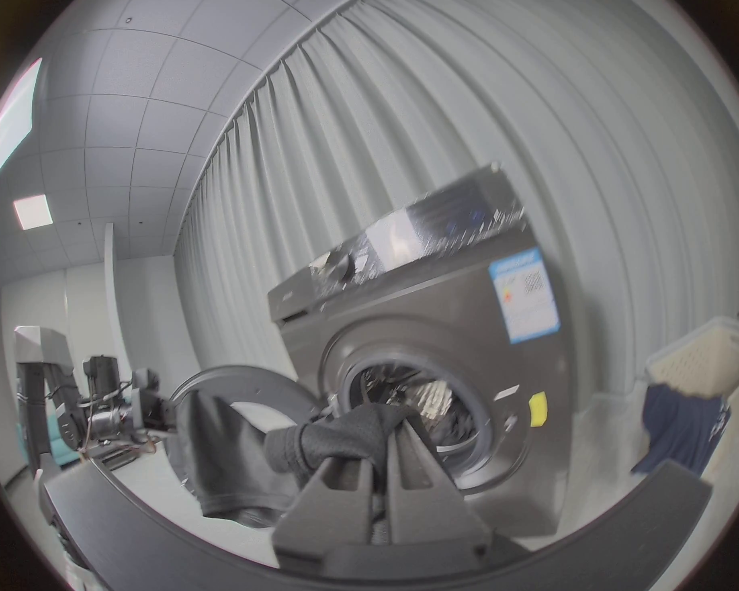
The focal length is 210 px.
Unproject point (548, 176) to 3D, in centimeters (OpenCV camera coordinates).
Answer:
(66.3, -44.7, 55.9)

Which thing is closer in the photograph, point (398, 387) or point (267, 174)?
point (398, 387)

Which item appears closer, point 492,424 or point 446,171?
point 492,424

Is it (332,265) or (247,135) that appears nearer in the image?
(332,265)

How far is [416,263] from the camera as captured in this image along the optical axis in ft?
0.979

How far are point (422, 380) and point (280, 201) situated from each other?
1.274m

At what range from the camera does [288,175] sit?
112.7 centimetres

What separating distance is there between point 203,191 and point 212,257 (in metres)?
0.921

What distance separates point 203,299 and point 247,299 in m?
1.294

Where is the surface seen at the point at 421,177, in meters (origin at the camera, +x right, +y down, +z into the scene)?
(0.215, -0.496, 0.793)

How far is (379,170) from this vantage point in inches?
34.98

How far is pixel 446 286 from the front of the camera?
28.4cm

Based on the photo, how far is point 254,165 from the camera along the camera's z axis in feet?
4.365

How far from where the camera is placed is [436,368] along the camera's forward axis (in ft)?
1.042

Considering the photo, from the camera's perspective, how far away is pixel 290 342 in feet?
1.695

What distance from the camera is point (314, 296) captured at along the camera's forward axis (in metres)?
0.419

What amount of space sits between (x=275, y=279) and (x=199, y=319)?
2198 millimetres

